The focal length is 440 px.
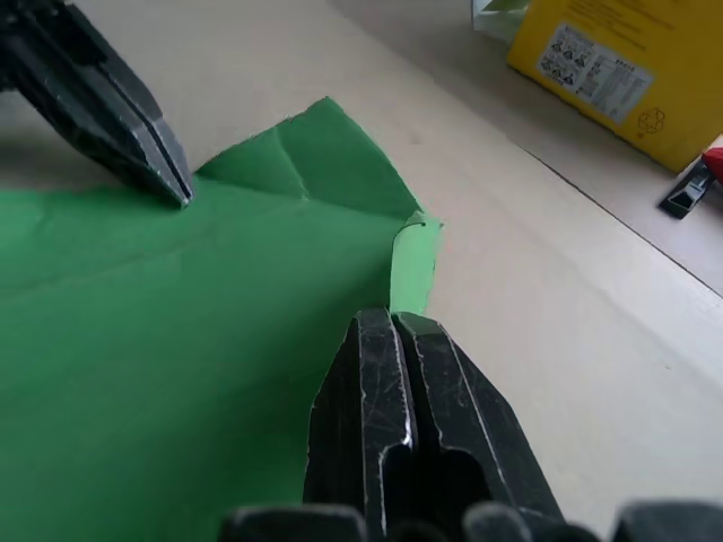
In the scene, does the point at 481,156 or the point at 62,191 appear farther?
the point at 481,156

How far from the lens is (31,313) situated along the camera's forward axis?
0.425 feet

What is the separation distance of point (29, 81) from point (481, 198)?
0.585 feet

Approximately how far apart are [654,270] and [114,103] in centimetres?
22.9

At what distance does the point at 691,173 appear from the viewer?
246mm

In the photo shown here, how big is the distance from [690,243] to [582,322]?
3.85 inches

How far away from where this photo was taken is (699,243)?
21.9 cm

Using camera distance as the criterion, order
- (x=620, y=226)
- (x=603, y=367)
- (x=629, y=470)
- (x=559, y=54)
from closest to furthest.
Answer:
(x=629, y=470) → (x=603, y=367) → (x=620, y=226) → (x=559, y=54)

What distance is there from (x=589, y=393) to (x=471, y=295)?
51 mm

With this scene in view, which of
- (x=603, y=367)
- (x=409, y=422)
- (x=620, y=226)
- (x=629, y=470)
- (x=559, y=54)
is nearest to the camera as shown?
(x=409, y=422)

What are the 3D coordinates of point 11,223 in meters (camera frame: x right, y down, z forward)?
(-0.117, -0.015, 0.145)

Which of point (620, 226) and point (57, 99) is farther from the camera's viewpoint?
point (620, 226)

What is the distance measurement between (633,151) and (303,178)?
0.689 ft

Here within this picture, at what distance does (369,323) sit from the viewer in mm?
81

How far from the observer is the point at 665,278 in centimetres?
19.7

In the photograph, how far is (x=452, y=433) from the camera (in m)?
0.06

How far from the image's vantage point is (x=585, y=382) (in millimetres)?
152

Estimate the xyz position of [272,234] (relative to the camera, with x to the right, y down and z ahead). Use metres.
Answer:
(-0.032, -0.012, 0.160)

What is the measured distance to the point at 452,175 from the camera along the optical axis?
0.700 feet

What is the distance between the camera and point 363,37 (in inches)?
11.59

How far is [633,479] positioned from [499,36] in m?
0.30

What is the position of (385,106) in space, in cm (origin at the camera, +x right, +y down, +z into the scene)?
(1.3, -8.9, 24.3)

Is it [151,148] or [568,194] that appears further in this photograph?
[568,194]
